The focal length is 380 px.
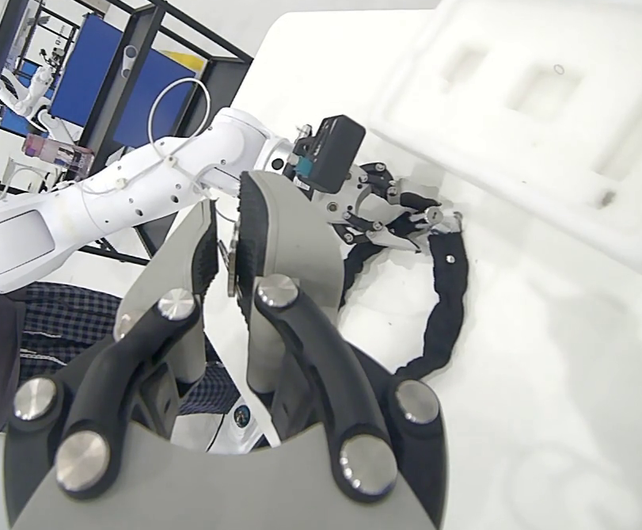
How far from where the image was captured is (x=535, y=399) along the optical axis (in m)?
0.366

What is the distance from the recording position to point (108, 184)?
1.334 feet

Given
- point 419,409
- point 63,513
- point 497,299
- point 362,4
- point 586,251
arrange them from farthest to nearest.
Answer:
point 362,4
point 497,299
point 586,251
point 419,409
point 63,513

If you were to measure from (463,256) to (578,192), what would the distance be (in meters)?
0.115

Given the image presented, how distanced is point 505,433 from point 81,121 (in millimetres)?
2011

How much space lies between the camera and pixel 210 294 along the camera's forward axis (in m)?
0.698

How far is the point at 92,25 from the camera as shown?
1.433m

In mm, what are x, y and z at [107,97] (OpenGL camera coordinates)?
(-698, 533, -1063)

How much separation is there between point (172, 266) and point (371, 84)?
1.712ft

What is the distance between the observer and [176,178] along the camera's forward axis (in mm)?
422

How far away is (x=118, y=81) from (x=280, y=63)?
0.637 meters

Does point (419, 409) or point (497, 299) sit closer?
point (419, 409)

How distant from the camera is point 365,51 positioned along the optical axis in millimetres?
558

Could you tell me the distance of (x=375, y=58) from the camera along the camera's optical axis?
0.541m

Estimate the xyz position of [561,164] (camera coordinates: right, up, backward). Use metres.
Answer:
(0.199, 0.083, -0.347)

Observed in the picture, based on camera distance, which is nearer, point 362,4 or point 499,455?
point 499,455

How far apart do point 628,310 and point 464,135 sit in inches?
7.86

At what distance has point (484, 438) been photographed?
386 millimetres

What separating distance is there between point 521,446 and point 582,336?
0.339 ft

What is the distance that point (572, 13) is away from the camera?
13.81 inches

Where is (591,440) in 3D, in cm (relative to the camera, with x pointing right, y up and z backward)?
(20.1, -13.1, -33.8)

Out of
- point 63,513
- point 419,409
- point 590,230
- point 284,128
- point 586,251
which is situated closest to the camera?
point 63,513

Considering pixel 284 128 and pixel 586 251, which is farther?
pixel 284 128
